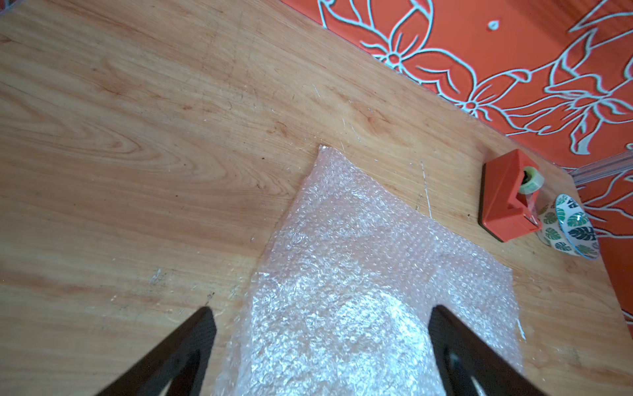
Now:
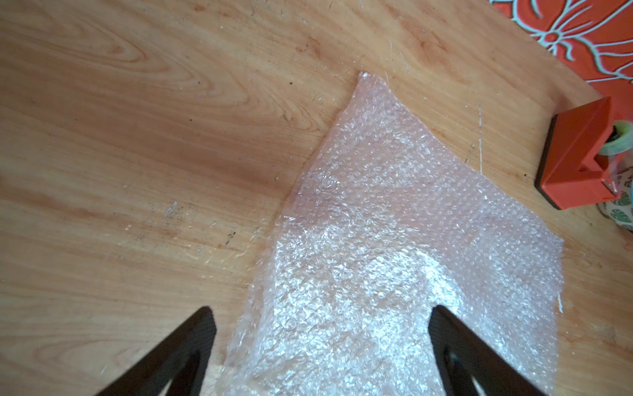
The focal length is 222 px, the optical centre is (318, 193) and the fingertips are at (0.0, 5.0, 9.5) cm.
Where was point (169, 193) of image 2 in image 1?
[154, 261]
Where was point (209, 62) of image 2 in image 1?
[194, 148]
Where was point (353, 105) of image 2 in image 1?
[315, 172]
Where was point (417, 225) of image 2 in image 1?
[379, 269]
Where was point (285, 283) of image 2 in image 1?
[261, 337]
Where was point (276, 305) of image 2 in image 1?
[254, 361]
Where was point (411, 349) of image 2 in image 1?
[386, 393]
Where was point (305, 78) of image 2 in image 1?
[275, 153]
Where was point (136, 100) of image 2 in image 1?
[130, 183]
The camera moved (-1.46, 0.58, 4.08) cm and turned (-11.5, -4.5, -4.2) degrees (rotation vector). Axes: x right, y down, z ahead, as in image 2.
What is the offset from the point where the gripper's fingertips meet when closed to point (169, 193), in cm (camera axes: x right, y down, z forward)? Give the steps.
In image 1: (154, 261)
Lens distortion: small
Without the rotation = (154, 261) rotated by (11.5, 4.5, 4.2) degrees = (182, 202)
Shift in x = 182 − 169 = 13 px
Pixels from centre = 182 − 318 = -136 px
Depth = (focal length × move right − pixels from centre × move ahead) ÷ shift = (222 × (-1.46) − (-136) × 4.08) ÷ 13 = (-324.12 − (-554.88)) ÷ 13 = 230.76 ÷ 13 = 17.8 cm
Right of the camera = (x − centre x) × depth ÷ focal length = (169 − 318) × 17.8 ÷ 222 = -11.9 cm
Down from the camera = (y − centre y) × depth ÷ focal length = (193 − 193) × 17.8 ÷ 222 = 0.0 cm
From the fingertips = (right, down, depth) − fingertips = (-11.9, 0.0, 17.8) − (0.0, 5.0, 9.5) = (-11.9, -5.0, 8.3) cm
Between the fingers? no
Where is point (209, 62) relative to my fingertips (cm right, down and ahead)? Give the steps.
In image 1: (194, 148)
Lens distortion: small, but non-square pixels can throw off triangulation
Estimated depth ≈ 20.3 cm
Right of the camera ≈ -10.0 cm
Down from the camera ≈ -11.2 cm
From the fingertips = (right, down, depth) − fingertips = (-10.0, -11.2, 20.3) − (0.0, 5.0, 9.5) = (-10.0, -16.2, 10.8) cm
Between the fingers? no
